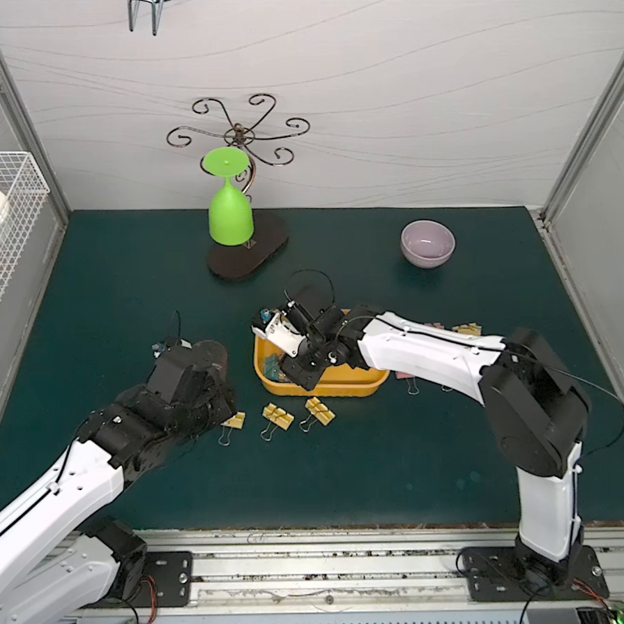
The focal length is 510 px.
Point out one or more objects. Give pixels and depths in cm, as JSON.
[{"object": "dark metal cup stand", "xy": [210, 129], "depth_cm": 93.9}, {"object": "green plastic goblet", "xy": [231, 216], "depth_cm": 91.4}, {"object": "lilac ceramic bowl", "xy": [427, 244], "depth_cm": 114.6}]
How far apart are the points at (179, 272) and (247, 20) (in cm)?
53.0
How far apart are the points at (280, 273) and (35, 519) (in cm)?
75.8
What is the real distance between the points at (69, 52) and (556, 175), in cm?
109.2
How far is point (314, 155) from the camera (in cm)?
117.1
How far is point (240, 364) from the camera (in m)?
0.915
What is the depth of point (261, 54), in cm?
96.1
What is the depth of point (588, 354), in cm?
101.9
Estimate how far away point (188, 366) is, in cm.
60.8
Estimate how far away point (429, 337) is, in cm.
59.8
